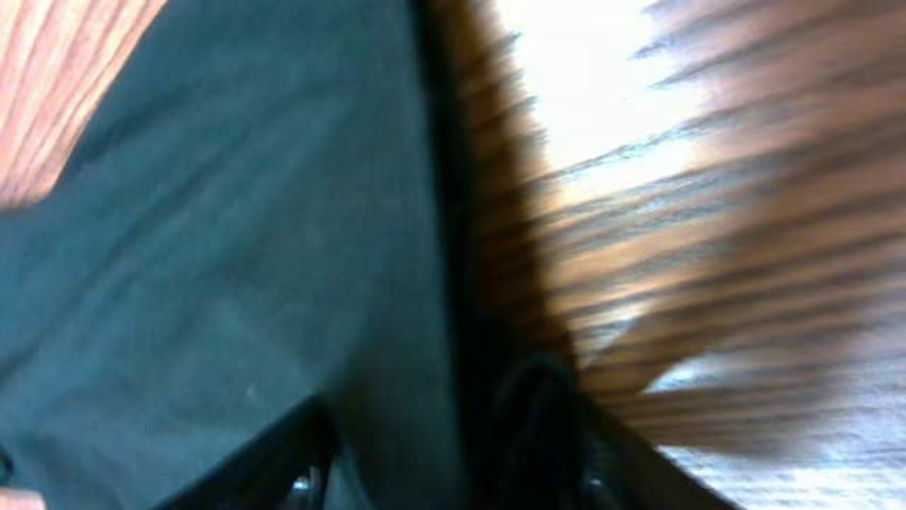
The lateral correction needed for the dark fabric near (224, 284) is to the left.
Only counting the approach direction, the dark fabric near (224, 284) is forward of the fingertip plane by 0.029 m.
